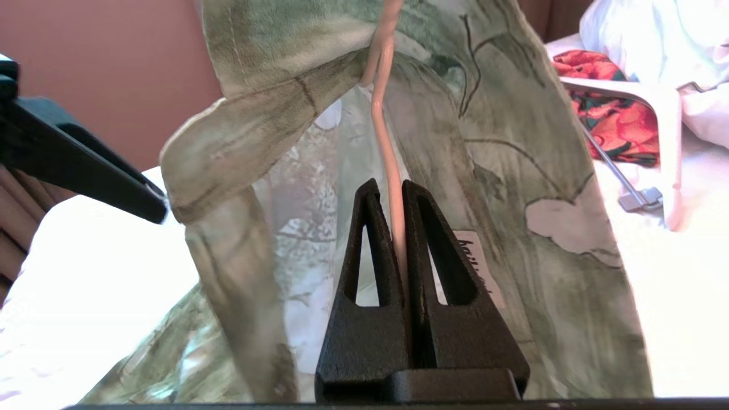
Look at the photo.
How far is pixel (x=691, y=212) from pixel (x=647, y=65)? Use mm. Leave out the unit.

329

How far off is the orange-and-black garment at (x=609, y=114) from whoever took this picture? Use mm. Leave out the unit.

630

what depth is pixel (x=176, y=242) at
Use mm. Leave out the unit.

570

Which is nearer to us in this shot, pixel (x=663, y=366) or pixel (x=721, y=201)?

pixel (x=663, y=366)

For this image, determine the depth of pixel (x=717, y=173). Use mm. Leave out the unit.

534

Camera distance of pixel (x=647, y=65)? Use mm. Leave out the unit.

656

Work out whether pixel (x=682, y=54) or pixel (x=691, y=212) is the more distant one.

pixel (x=682, y=54)

